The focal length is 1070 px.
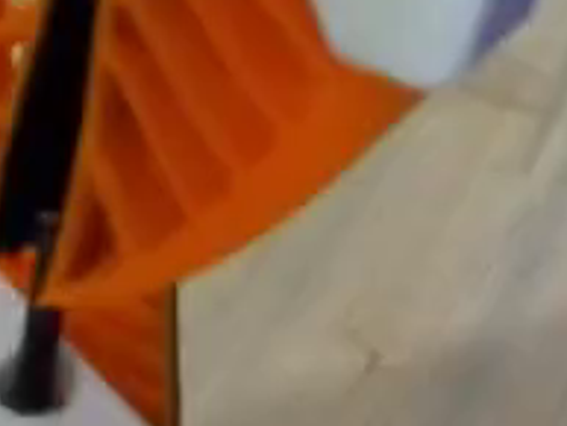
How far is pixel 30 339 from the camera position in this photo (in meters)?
0.157

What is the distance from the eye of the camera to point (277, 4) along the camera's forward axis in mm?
123

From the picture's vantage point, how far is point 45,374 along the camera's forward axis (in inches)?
5.94

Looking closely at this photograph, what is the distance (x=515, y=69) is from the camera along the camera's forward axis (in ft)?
1.783

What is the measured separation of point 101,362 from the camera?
0.546 ft

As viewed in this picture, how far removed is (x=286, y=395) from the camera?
1.217 ft

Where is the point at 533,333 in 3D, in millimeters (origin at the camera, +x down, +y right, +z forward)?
(43, 89, 407)

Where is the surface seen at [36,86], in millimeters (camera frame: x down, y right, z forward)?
(-18, -34, 145)

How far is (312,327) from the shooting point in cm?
39.6

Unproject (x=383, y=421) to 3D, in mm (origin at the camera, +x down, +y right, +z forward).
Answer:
(68, 32, 368)

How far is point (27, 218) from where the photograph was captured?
15.9 centimetres

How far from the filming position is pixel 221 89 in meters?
0.134
